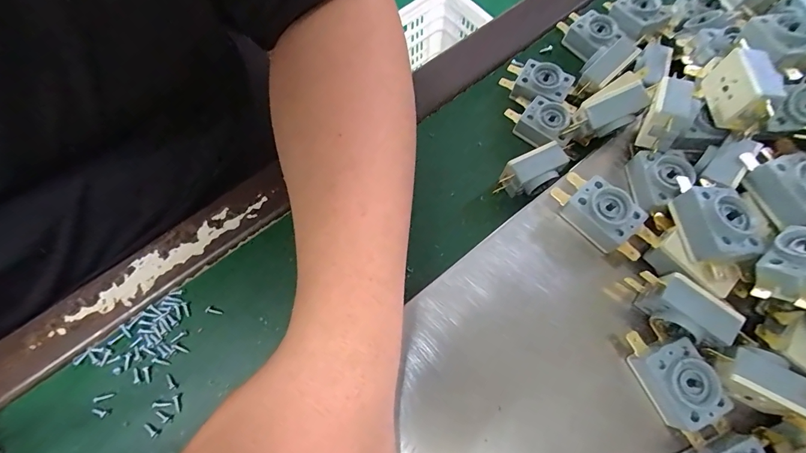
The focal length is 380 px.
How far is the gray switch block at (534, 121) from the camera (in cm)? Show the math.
Edge pixels: (505, 115), (571, 115)
Real size ≈ 4.7 cm
Size in the image = 571 - 505 = 66 px
Depth = focal length * real size / size in the image = 380 * 4.7 / 66 = 27.1 cm
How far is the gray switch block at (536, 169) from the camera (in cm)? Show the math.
Edge pixels: (494, 191), (569, 157)
Real size ≈ 5.5 cm
Size in the image = sqrt((569 - 494)^2 + (191 - 157)^2) = 82 px
Depth = focal length * real size / size in the image = 380 * 5.5 / 82 = 25.5 cm
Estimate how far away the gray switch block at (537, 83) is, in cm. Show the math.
Edge pixels: (509, 86), (572, 87)
Real size ≈ 4.6 cm
Size in the image = sqrt((572 - 509)^2 + (87 - 86)^2) = 63 px
Depth = focal length * real size / size in the image = 380 * 4.6 / 63 = 27.7 cm
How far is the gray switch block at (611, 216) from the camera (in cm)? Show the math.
Edge pixels: (571, 171), (656, 245)
Real size ≈ 6.4 cm
Size in the image = sqrt((656 - 571)^2 + (245 - 171)^2) = 113 px
Depth = focal length * real size / size in the image = 380 * 6.4 / 113 = 21.5 cm
